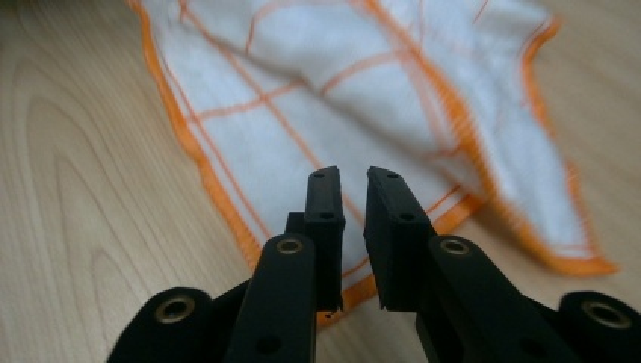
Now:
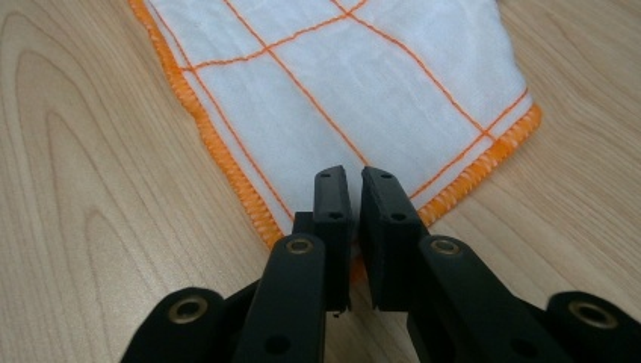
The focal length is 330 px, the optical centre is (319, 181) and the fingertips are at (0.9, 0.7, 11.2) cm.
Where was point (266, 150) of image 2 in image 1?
[261, 196]
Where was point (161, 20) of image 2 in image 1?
[168, 71]
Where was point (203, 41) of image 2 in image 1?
[205, 91]
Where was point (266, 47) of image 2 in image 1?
[263, 96]
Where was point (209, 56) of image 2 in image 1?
[210, 105]
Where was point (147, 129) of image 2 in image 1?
[150, 173]
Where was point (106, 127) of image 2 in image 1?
[111, 172]
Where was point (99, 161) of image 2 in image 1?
[104, 203]
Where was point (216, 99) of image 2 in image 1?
[216, 146]
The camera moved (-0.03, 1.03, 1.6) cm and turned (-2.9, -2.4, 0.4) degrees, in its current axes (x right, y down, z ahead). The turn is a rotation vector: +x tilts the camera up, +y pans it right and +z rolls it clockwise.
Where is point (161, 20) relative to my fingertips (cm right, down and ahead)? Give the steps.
Same point in image 1: (168, 71)
Lens distortion: small
With the camera's turn undone = (168, 71) rotated by (2.9, 2.4, -0.4) degrees = (181, 55)
Shift in y = 55 - 20 = 35 px
Pixels from centre = 55 - 181 = -126 px
Depth = (focal length · move down - pixels from centre · move ahead) / shift = (330 · 1.03 - (-126) · 1.6) / 35 = (339.9 - (-201.6)) / 35 = 541.5 / 35 = 15.5 cm
Right of the camera ≈ -7.6 cm
Down from the camera ≈ -7.6 cm
Offset = (right, down, depth) - fingertips = (-7.6, -7.6, 15.5) - (0.9, 0.7, 11.2) = (-8.5, -8.3, 4.3) cm
Is that point where the fingertips would close? no
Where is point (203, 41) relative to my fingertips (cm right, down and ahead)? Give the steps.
Same point in image 1: (205, 91)
Lens distortion: small
With the camera's turn undone = (205, 91) rotated by (2.9, 2.4, -0.4) degrees = (218, 75)
Shift in y = 75 - 41 = 34 px
Pixels from centre = 75 - 181 = -106 px
Depth = (focal length · move down - pixels from centre · move ahead) / shift = (330 · 1.03 - (-106) · 1.6) / 34 = (339.9 - (-169.6)) / 34 = 509.5 / 34 = 15.0 cm
Right of the camera = (x - centre x) · depth / focal length = (203 - 319) · 15.0 / 330 = -5.3 cm
Down from the camera = (y - centre y) · depth / focal length = (41 - 181) · 15.0 / 330 = -6.4 cm
Offset = (right, down, depth) - fingertips = (-5.3, -6.4, 15.0) - (0.9, 0.7, 11.2) = (-6.2, -7.1, 3.8) cm
Is that point where the fingertips would close? no
